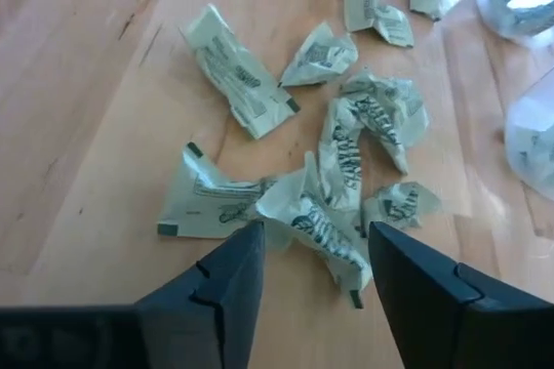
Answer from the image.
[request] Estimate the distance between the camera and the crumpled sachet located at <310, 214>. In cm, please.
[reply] 12.1
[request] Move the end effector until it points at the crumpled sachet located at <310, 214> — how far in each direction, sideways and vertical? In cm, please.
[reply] left: 0.4, up: 0.2
